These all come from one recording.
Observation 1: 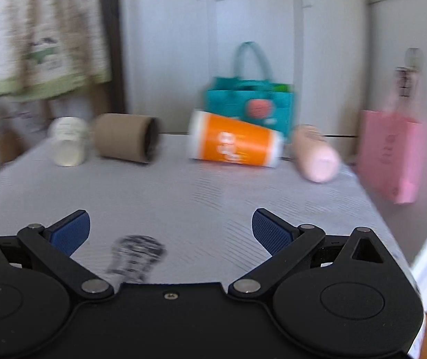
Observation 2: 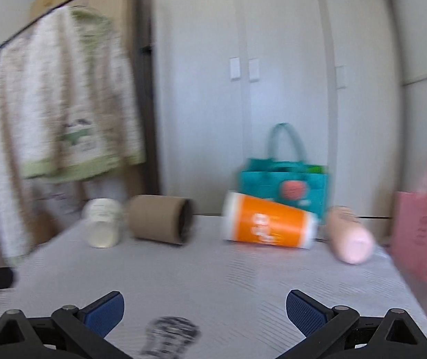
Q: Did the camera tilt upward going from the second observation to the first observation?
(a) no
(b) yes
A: (a)
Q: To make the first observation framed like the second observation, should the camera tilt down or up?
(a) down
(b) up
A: (b)
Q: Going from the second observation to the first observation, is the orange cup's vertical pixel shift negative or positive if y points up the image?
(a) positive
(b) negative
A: (a)
